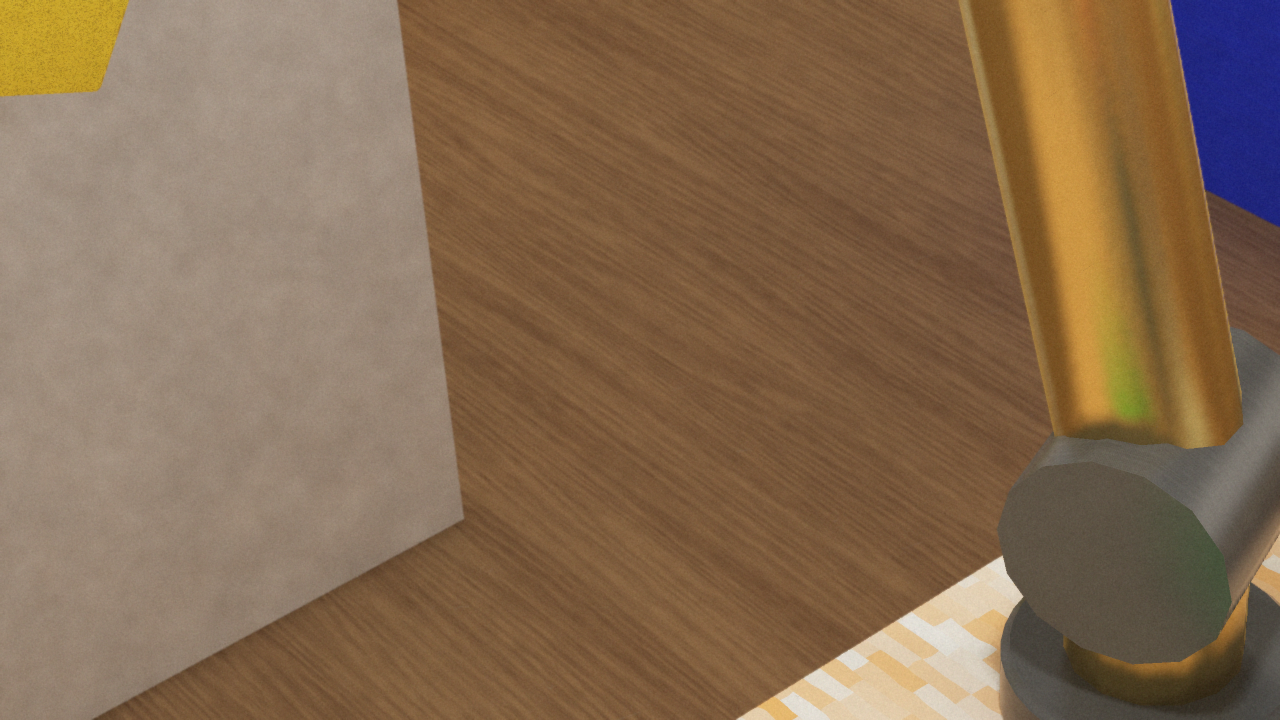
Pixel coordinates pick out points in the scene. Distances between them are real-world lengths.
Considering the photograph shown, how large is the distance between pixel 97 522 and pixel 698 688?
55.8cm

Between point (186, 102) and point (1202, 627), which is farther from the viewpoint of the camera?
point (186, 102)

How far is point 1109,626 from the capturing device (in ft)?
3.75

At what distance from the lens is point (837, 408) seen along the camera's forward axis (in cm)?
288.7

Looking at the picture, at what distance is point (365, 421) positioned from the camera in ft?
8.63

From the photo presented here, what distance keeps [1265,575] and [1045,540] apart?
0.672 feet

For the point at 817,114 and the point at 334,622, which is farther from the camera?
the point at 817,114

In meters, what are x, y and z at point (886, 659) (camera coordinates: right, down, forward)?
(0.111, 0.134, 1.267)

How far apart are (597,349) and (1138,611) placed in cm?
188.6

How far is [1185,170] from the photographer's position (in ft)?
3.50

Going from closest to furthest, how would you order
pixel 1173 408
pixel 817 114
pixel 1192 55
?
pixel 1173 408 < pixel 1192 55 < pixel 817 114

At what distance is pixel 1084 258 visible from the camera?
1070 mm

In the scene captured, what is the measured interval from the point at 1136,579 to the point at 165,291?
4.696 ft

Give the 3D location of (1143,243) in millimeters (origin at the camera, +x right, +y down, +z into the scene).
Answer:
(190, -44, 1065)

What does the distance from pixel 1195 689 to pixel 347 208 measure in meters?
1.44

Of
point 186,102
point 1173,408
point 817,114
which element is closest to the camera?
point 1173,408

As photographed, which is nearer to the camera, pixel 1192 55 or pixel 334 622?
pixel 334 622

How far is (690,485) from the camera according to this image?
2801 millimetres

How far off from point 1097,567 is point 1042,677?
0.290ft

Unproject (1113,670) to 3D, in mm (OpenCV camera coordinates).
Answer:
(198, 130, 1179)

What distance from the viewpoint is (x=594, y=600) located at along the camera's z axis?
8.756 ft

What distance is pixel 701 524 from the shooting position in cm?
275.0

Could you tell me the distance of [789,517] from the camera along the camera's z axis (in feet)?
9.02
